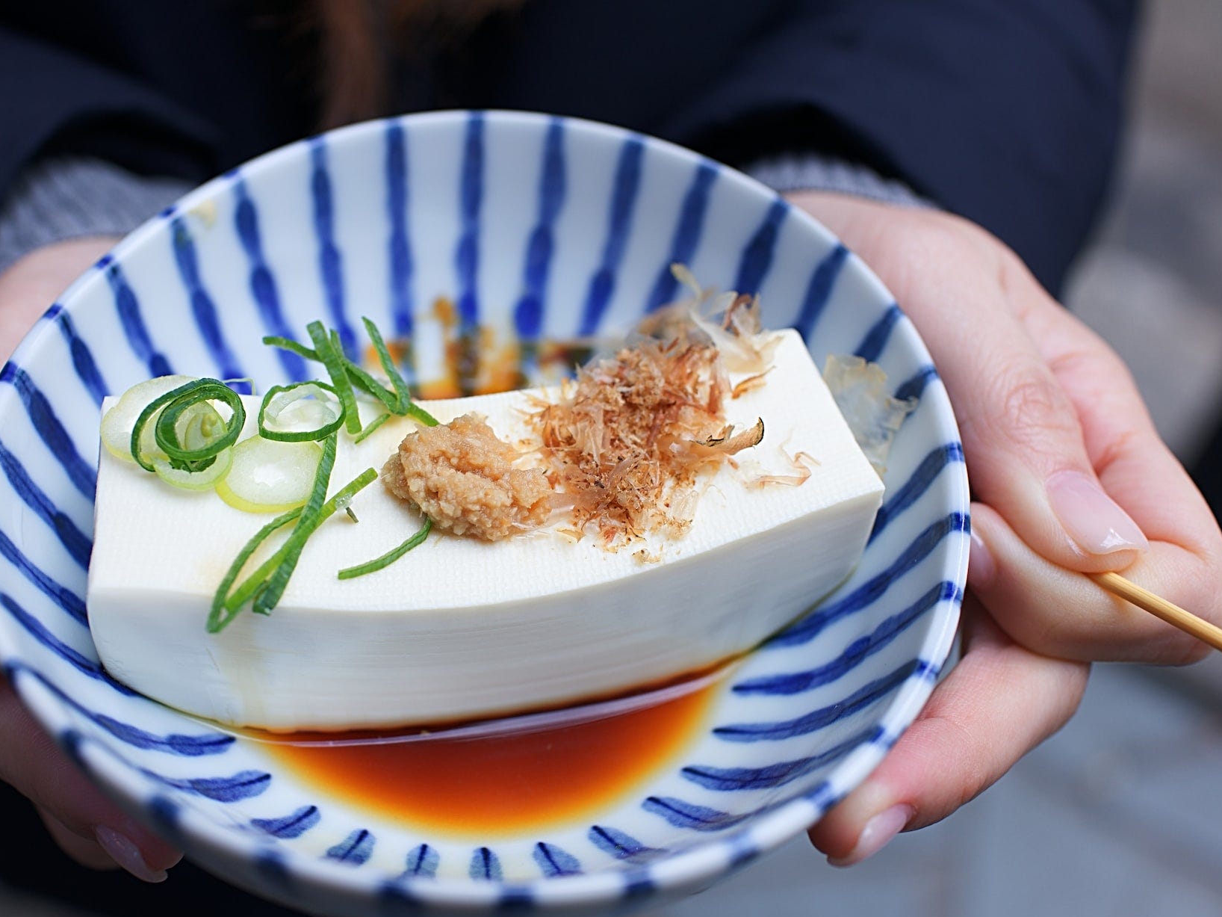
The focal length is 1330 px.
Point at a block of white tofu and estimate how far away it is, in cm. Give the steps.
Location: (476, 586)
Endpoints: (93, 634), (870, 520)
Size in the image = sqrt((870 - 93)^2 + (634 - 520)^2) = 785 px
True size ≈ 11.5 cm
Depth = focal length * true size / size in the image = 1330 * 11.5 / 785 = 19.5 cm
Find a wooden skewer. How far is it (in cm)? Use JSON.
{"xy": [1181, 619], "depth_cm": 18.1}
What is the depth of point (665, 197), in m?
0.232
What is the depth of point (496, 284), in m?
0.245
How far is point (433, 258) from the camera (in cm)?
24.3
